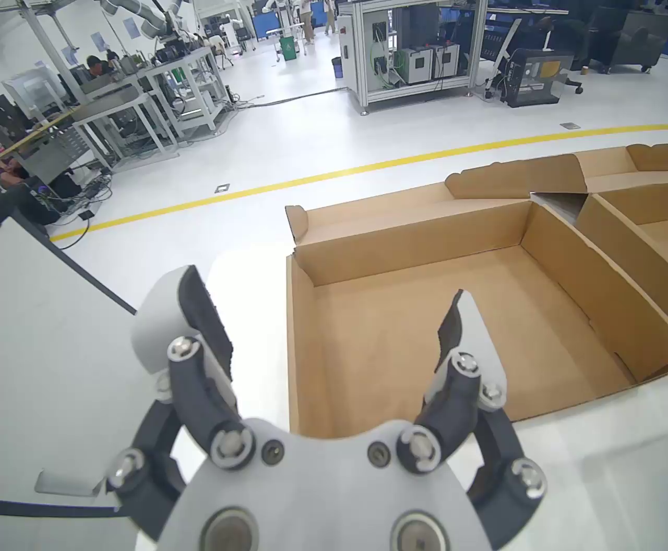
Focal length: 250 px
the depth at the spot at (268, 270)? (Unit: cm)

40.6 cm.

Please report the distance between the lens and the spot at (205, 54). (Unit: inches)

126.4 in.

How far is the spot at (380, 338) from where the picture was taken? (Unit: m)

0.288 m.

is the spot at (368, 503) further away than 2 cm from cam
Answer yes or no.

Yes.

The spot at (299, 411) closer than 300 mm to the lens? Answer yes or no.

Yes.

